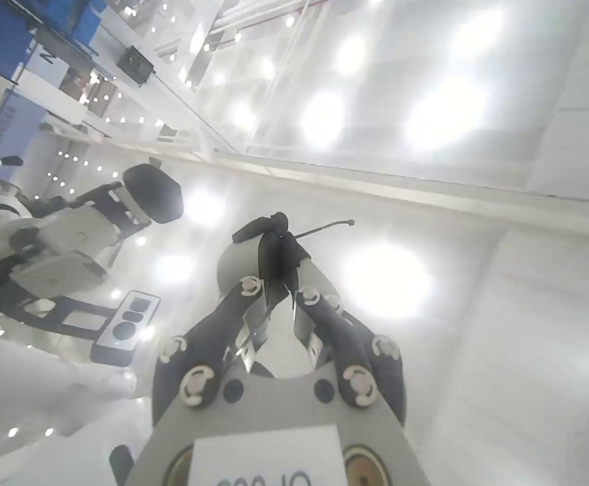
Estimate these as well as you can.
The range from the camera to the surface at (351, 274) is 13.9 ft.
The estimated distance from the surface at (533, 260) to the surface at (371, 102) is 12.3 ft.
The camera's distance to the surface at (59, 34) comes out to 11.3 ft.
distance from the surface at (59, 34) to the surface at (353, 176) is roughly 18.9 ft
